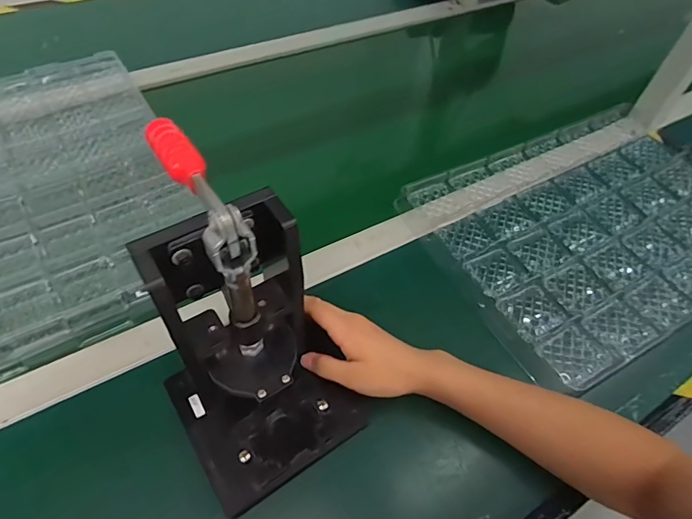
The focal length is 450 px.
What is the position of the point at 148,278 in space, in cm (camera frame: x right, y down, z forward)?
(-11.0, 1.0, 25.2)

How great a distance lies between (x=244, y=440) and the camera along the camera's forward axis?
372 millimetres

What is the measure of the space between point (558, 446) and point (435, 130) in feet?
3.182

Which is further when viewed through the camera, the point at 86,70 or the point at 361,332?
the point at 86,70

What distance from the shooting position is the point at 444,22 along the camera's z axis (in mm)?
1048

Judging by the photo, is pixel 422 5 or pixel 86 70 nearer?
pixel 86 70

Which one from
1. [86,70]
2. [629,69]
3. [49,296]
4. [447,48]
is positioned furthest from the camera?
[447,48]

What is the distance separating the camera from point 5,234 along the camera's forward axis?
49.0 cm

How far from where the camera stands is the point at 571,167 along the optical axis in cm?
64.9

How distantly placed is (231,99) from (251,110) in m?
0.052

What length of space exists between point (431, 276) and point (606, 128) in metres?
0.423

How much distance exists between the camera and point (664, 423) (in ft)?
1.467

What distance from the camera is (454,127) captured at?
122.7 cm

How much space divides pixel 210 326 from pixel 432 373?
19.4 cm

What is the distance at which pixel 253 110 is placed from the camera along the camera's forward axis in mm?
1091

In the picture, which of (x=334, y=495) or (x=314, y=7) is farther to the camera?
(x=314, y=7)

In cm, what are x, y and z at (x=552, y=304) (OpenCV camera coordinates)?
(23.0, 5.0, 50.9)

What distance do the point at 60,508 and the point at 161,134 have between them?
299mm

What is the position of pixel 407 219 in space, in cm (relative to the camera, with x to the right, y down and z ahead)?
(7.7, -5.1, 57.2)

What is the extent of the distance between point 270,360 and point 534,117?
117.6 cm

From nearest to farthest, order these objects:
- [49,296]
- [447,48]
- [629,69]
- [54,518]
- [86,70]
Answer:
1. [54,518]
2. [49,296]
3. [86,70]
4. [629,69]
5. [447,48]

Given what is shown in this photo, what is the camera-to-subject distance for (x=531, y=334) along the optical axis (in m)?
0.480

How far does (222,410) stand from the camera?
391mm
